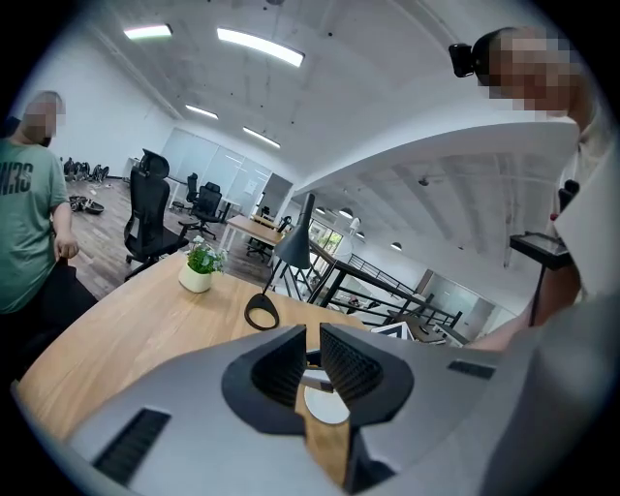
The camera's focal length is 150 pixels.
Operator: distance the spot at pixel (202, 190) and the spot at pixel (242, 123)
I need it in metres. Leave out the unit.
Robot: 3.02
Operator: Distance between the spot at pixel (256, 266) and the spot at pixel (294, 262) please
I need it in metres. Leave out the unit.
Robot: 2.50
Operator: How far from the camera would you say the spot at pixel (294, 262) is? I need it in metres. Leave out the unit.
Robot: 0.45
Operator: Distance of the spot at pixel (256, 266) from the lens? I need it in metres. Leave out the unit.
Robot: 2.71
